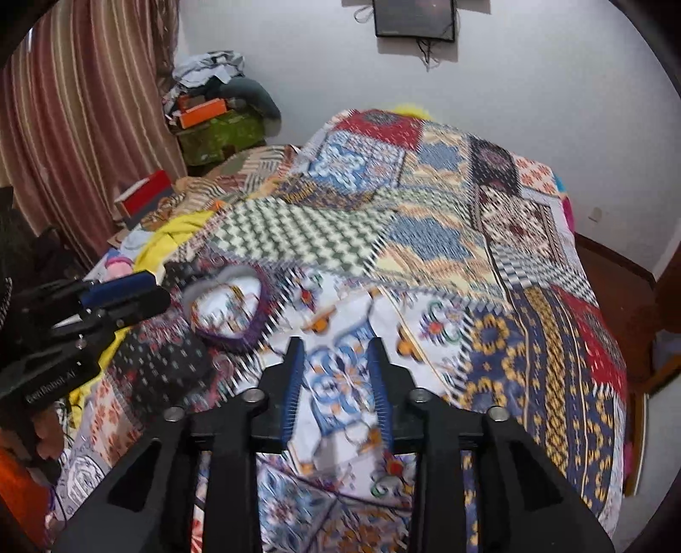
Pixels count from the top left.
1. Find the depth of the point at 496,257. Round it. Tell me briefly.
Depth: 37cm.
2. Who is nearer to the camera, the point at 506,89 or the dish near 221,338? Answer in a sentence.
It's the dish near 221,338.
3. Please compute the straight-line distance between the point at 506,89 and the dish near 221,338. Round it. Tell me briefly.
Somewhere around 152cm.
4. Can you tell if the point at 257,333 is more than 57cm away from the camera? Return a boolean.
False
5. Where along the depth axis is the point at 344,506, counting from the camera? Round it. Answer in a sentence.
Its depth is about 14cm.
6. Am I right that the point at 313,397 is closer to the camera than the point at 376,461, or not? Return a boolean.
False
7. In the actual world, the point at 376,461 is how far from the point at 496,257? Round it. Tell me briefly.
35cm
